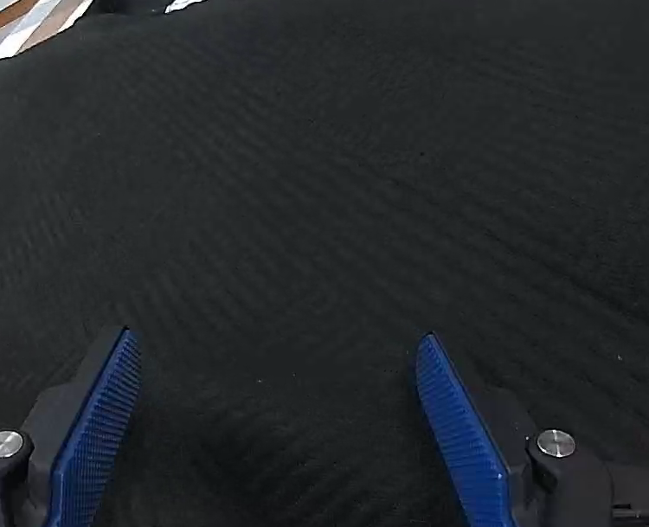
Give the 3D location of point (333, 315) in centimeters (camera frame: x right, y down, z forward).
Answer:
(0.3, 1.5, 15.4)

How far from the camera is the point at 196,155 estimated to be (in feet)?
0.696

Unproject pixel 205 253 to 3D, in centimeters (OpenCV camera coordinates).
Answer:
(-4.1, -0.3, 18.3)

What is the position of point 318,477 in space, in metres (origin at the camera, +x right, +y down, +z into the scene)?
(-0.001, 0.054, 0.127)

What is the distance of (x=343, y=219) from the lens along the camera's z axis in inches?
6.80

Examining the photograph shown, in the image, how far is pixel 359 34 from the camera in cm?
22.1

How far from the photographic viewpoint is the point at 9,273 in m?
0.209

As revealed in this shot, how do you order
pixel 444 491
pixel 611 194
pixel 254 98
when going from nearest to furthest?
pixel 444 491
pixel 611 194
pixel 254 98

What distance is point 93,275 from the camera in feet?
0.630

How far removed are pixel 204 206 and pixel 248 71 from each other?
77 millimetres

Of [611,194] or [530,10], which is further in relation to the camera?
[530,10]

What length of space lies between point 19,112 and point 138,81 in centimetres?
10.3

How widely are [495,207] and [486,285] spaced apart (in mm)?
27

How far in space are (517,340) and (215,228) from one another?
4.37 inches

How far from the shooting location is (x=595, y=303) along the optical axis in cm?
13.1

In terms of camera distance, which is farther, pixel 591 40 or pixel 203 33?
pixel 203 33

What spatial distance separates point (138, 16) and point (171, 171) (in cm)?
19.5

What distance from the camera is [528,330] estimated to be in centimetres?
13.3

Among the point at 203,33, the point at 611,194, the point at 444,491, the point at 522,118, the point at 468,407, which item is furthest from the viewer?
the point at 203,33

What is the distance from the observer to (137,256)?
0.629 feet

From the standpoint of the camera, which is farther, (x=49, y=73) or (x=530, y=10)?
(x=49, y=73)

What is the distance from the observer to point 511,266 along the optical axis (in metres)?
0.145

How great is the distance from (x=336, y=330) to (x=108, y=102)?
190 millimetres
